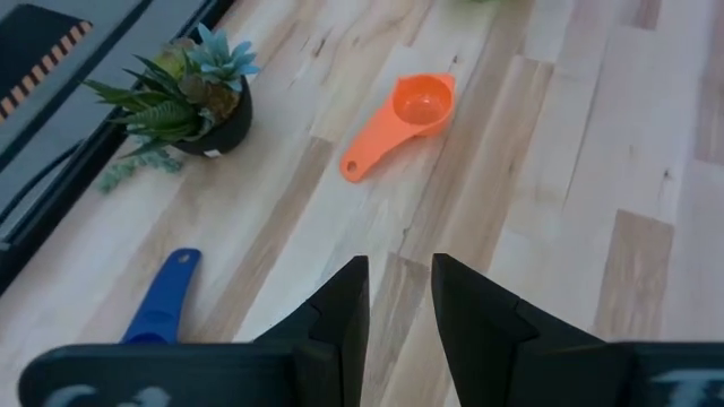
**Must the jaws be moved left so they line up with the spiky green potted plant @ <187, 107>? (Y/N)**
Y

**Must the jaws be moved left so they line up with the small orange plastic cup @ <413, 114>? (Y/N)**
N

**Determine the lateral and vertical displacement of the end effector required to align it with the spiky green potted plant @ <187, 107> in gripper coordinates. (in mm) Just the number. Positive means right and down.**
(-159, -30)

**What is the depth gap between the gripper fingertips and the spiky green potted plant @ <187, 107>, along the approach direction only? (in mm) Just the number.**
215

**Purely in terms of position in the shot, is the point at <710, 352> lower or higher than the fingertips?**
lower

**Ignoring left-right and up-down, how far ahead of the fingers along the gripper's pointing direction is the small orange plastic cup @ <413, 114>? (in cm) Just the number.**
28.7

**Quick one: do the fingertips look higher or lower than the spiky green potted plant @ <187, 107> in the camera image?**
lower

